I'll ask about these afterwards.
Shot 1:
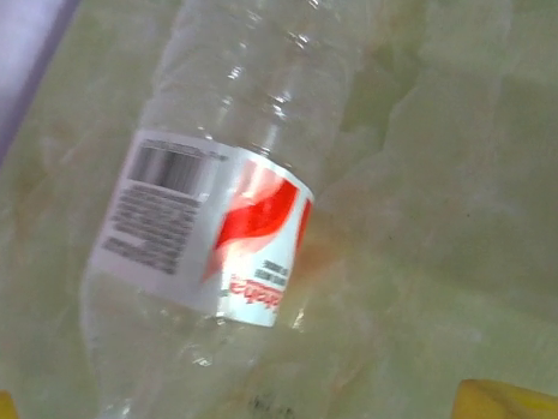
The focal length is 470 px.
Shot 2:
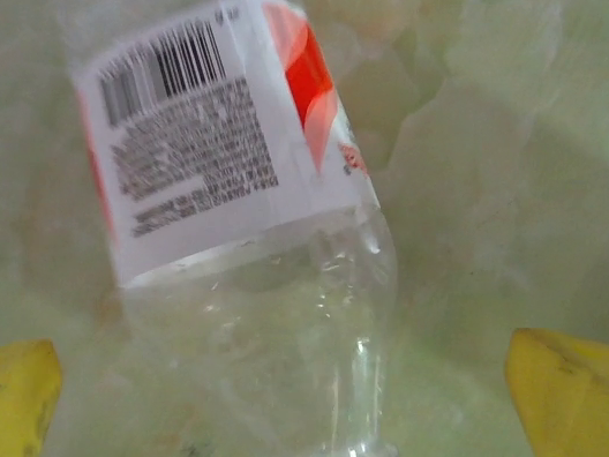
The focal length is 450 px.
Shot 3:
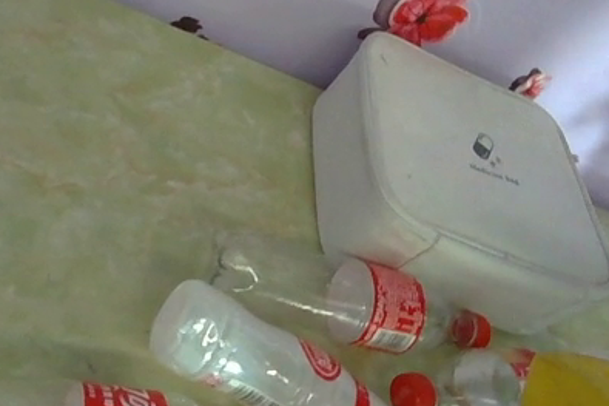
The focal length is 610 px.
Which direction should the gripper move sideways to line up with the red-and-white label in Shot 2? Left
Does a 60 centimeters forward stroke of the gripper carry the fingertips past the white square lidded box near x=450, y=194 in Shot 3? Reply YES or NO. YES
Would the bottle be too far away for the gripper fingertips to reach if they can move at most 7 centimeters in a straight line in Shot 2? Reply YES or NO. NO
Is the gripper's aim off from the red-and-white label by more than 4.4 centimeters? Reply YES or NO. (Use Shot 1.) NO
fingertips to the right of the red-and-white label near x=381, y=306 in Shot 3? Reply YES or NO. NO
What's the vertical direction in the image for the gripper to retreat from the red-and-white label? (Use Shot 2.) Down
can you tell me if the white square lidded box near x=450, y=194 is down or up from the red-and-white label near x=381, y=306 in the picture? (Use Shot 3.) Up
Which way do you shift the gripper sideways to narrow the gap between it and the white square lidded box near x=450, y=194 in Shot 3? Right
